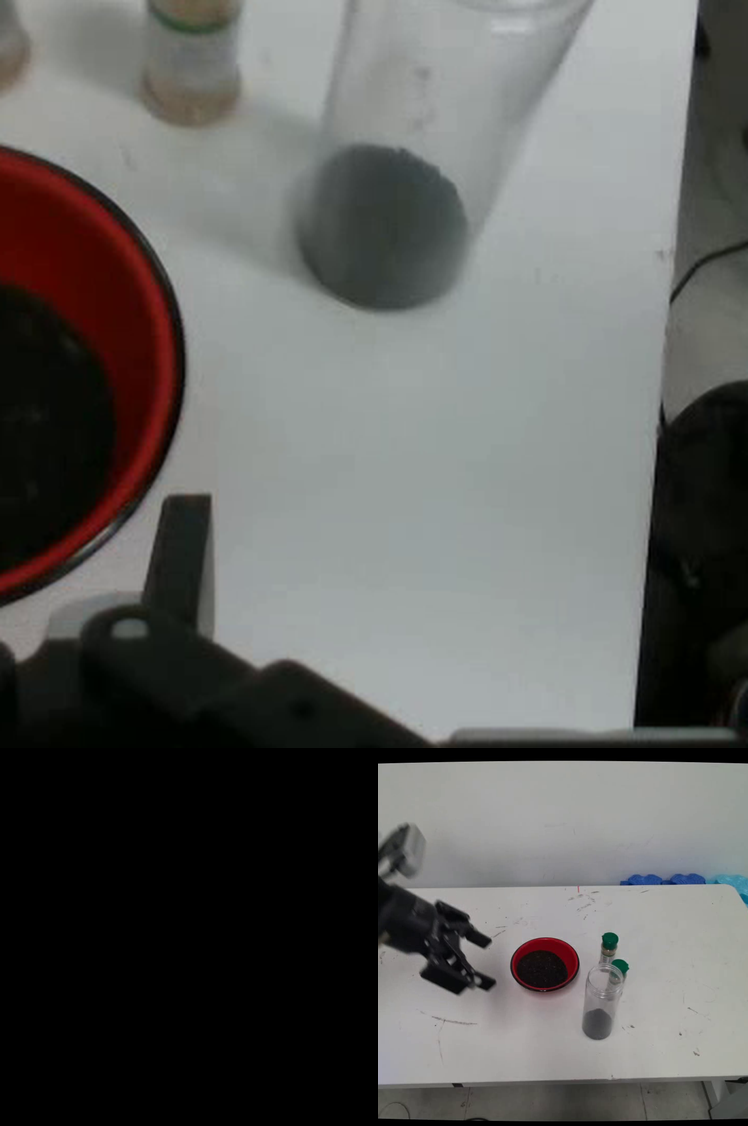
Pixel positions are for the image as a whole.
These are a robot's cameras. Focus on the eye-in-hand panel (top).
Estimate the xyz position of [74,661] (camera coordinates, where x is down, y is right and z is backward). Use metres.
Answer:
(0.031, -0.032, -0.137)

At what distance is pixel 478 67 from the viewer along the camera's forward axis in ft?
1.101

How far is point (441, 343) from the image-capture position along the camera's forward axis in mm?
464

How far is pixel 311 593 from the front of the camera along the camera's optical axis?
42.1cm

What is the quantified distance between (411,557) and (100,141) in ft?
0.636

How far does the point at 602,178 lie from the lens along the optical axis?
50.2cm

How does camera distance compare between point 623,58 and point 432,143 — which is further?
point 623,58

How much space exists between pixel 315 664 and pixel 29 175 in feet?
0.592

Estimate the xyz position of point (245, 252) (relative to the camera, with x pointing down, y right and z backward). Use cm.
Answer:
(-4.5, -4.7, -46.8)

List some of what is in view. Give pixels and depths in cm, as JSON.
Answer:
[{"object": "jar", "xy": [436, 88], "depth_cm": 34.6}]

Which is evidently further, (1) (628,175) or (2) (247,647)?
(1) (628,175)

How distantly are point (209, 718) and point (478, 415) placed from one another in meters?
0.344

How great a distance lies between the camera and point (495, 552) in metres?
0.435

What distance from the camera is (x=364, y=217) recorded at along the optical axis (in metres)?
0.413

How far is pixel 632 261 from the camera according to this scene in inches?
19.24

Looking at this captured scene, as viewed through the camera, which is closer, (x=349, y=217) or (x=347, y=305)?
(x=349, y=217)

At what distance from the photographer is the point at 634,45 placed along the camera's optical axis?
0.531m

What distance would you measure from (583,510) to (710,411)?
52.1cm
